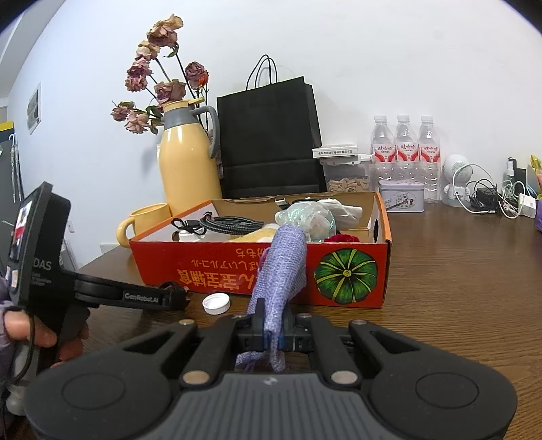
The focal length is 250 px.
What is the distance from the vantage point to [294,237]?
0.504 ft

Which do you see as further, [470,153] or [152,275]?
[470,153]

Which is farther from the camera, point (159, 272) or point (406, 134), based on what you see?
point (406, 134)

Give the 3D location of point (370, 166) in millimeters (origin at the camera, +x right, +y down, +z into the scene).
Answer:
(225, -178, 523)

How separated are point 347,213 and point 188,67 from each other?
534 millimetres

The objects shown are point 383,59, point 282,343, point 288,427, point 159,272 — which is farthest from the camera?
point 383,59

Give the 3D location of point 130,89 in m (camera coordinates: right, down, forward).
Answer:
(-0.420, -0.459, 0.557)

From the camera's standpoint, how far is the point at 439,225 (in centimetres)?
40.9

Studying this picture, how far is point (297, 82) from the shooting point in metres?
0.489

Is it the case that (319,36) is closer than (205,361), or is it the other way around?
(205,361)

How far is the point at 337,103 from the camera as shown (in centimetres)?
58.4

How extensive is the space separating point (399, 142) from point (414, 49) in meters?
0.291

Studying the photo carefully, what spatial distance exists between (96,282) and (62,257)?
6.058 ft

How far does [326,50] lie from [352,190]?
412mm

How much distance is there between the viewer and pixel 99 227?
45.20 inches

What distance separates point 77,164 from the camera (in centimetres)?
105.1

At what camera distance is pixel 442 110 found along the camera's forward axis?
482 mm

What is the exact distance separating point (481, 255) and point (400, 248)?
136 millimetres

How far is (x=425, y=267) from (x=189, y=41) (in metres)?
0.939

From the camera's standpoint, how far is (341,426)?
0.039 metres

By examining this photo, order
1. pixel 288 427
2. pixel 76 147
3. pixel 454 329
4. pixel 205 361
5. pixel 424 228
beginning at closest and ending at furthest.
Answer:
1. pixel 288 427
2. pixel 205 361
3. pixel 454 329
4. pixel 424 228
5. pixel 76 147

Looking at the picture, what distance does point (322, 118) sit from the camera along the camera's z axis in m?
0.614

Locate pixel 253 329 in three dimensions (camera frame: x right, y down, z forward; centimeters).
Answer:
(-0.7, 3.4, 9.5)
